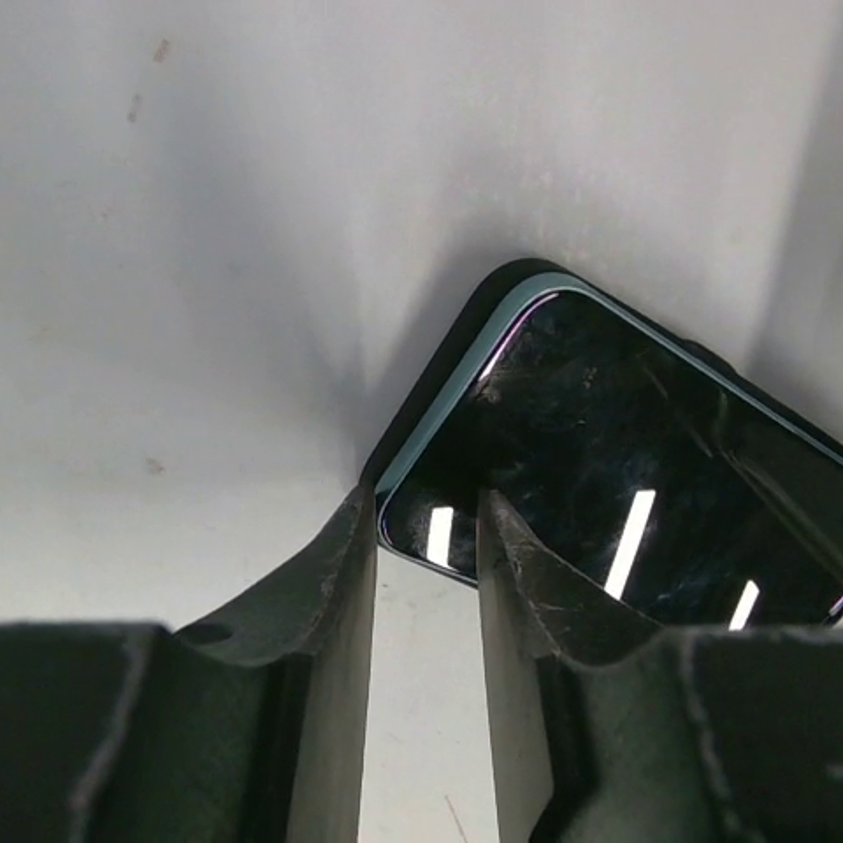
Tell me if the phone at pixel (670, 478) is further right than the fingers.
Yes
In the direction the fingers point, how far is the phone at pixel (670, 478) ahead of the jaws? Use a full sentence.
The fingertips would draw level with the phone at pixel (670, 478) after a forward move of 10 mm.
